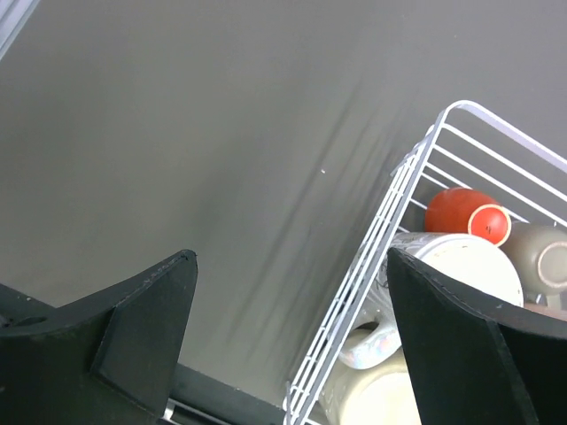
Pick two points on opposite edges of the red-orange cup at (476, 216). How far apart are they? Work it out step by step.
Physical size: about 7.1 cm
Edges: (428, 206), (510, 223)
Size in the image = sqrt((510 - 428)^2 + (223 - 206)^2) = 84 px
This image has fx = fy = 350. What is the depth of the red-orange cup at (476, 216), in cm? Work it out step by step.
Distance = focal length * physical size / size in the image = 350 * 7.1 / 84 = 29.6 cm
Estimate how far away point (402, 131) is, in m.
0.367
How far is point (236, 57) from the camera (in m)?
0.348
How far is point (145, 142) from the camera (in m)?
0.329
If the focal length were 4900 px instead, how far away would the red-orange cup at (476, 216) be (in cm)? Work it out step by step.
Distance = focal length * physical size / size in the image = 4900 * 7.1 / 84 = 414.2 cm
